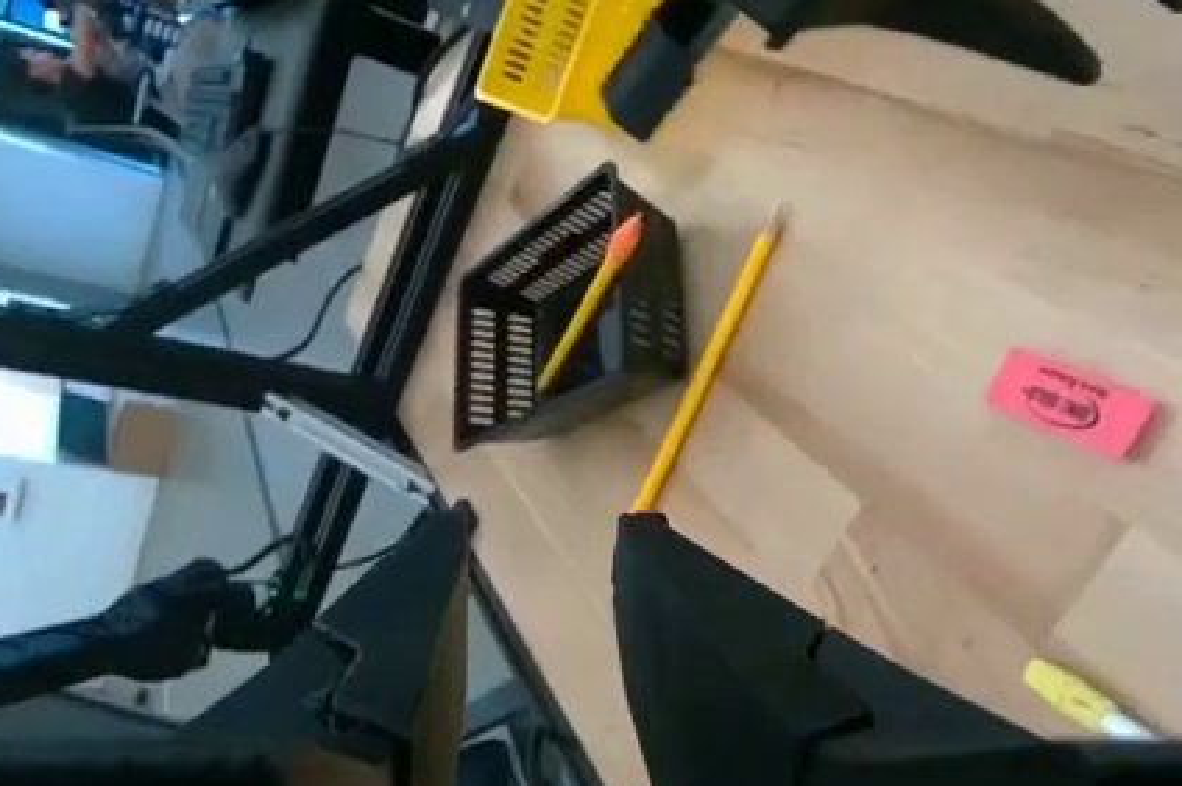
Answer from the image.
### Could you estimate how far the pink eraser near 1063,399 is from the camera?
It's 27.9 centimetres away.

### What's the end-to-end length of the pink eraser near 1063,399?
It's 4.5 centimetres long.

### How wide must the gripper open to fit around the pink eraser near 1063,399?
About 2.1 centimetres.

